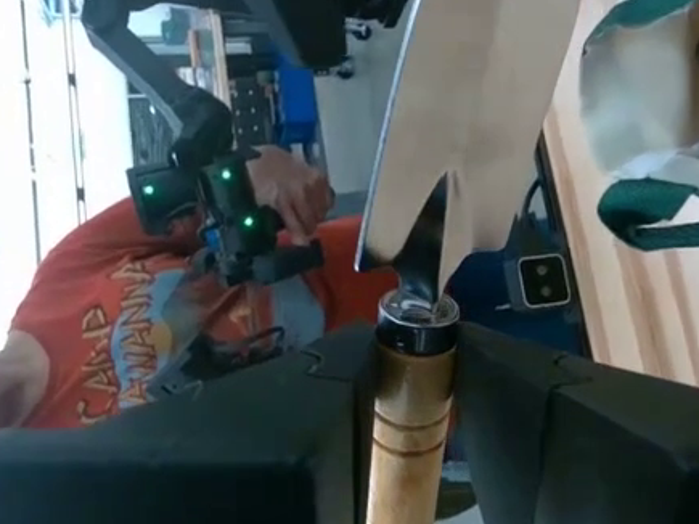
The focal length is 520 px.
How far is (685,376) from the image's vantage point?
345 millimetres

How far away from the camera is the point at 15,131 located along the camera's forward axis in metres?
3.70

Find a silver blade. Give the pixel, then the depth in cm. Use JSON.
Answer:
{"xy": [453, 111], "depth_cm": 8.8}

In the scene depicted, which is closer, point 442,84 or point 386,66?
point 442,84

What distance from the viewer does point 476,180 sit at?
9.3 centimetres

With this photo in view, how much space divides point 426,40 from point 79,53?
4642 millimetres

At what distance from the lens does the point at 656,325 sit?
364mm

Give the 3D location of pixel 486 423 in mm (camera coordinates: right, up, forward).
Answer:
(21, -25, 80)

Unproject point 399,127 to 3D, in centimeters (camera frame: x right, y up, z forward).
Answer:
(0.8, 2.2, 8.7)

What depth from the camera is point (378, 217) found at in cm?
9.1

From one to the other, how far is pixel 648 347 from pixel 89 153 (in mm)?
4202

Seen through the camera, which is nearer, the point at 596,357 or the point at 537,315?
the point at 596,357

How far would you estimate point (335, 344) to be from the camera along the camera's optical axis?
0.275ft

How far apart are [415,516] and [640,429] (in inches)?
2.69

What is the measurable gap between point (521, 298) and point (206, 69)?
354.5 centimetres

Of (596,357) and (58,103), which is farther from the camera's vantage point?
(58,103)

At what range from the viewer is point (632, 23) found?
0.659 feet

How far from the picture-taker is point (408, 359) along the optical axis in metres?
0.10
